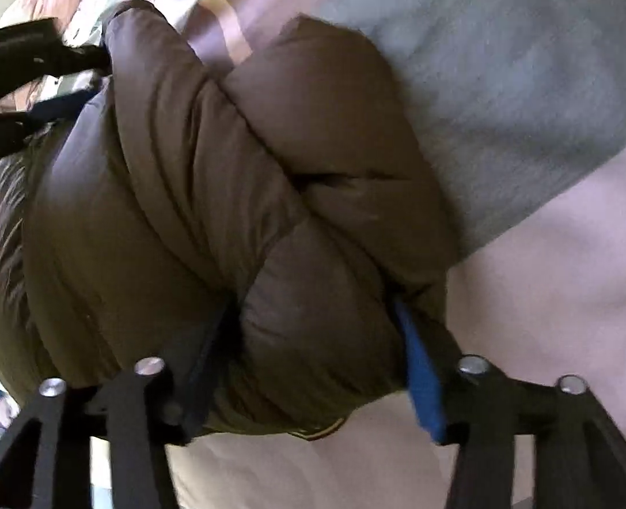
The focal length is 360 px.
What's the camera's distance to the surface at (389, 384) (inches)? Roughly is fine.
About 4 inches.
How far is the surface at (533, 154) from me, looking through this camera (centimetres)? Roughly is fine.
13 centimetres, roughly.
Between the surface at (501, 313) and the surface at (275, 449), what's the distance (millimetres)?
Best guess: 159 millimetres.
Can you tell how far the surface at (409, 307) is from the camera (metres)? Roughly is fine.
About 0.11 metres from the camera.
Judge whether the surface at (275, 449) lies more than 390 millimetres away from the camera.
no
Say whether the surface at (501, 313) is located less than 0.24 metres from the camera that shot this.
yes
